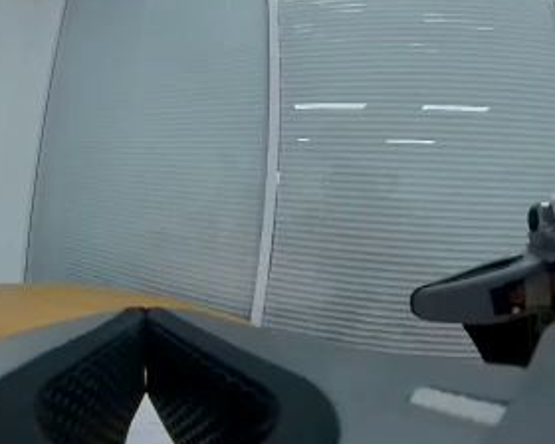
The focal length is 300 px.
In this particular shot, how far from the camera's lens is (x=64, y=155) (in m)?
1.076

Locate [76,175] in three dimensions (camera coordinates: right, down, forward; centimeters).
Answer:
(-84.3, -18.2, 107.0)

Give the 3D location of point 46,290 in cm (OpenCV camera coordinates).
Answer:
(-67.5, 24.8, 73.6)

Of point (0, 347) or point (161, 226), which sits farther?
point (161, 226)

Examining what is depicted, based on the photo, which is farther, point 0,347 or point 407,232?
point 407,232

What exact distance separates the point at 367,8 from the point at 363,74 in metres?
0.256

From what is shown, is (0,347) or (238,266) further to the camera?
(238,266)

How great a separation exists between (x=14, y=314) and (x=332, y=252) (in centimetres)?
90.3

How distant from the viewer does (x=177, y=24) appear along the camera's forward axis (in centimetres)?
102.1

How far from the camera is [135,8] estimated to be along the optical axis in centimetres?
103.8

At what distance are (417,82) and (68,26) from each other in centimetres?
161.2

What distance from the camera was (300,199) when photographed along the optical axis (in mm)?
992

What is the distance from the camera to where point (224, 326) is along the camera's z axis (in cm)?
9.7

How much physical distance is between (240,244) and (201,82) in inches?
23.99

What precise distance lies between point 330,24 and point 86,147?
1091mm

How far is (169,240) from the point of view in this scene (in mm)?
1033

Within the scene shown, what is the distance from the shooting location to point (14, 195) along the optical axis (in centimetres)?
104.8

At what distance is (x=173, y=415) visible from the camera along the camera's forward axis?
9.0 cm

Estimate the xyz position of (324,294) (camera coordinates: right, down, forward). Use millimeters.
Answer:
(147, 220, 989)

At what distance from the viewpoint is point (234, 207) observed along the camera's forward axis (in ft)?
3.319

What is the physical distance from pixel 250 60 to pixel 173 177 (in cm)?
51.4
